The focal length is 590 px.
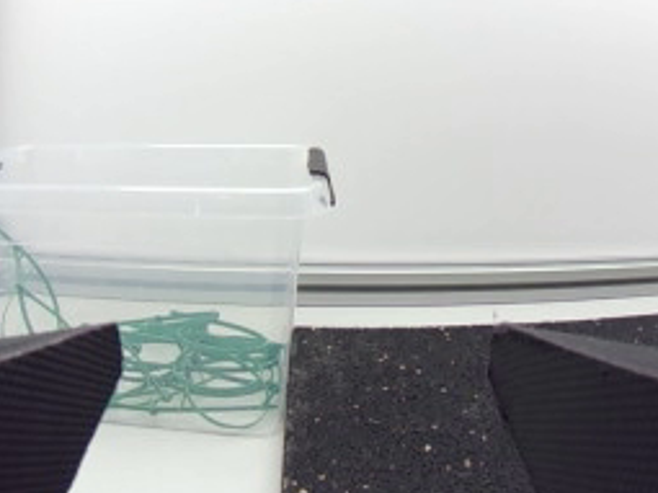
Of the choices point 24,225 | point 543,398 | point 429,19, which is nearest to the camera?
point 543,398

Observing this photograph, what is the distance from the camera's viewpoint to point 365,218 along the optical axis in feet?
2.095

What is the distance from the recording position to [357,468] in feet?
1.112

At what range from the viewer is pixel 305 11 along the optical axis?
569 mm

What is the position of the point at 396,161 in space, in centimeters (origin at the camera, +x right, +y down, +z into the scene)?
(7.2, -9.1, 62.1)

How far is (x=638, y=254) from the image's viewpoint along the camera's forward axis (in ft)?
2.174

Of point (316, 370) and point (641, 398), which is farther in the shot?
point (316, 370)

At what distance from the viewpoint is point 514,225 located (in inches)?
25.55

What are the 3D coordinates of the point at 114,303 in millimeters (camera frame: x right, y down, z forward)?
(-133, 37, 349)

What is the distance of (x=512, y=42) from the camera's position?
587 millimetres

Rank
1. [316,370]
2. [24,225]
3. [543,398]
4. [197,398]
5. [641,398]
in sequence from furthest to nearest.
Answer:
[316,370] → [197,398] → [24,225] → [543,398] → [641,398]

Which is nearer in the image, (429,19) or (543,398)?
(543,398)

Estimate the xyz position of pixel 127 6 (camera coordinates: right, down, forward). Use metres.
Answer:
(-0.214, -0.252, 0.558)

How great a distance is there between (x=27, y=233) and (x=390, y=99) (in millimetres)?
401

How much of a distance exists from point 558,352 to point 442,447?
0.311 meters

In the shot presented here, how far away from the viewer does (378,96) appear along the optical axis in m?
0.600

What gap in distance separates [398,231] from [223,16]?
299mm

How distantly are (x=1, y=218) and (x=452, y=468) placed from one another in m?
0.317

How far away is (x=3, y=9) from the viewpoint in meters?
0.548

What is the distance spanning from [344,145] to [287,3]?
0.162 meters

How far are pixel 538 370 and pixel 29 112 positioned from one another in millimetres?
648

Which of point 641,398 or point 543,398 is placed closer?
point 641,398

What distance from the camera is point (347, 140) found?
2.009 feet
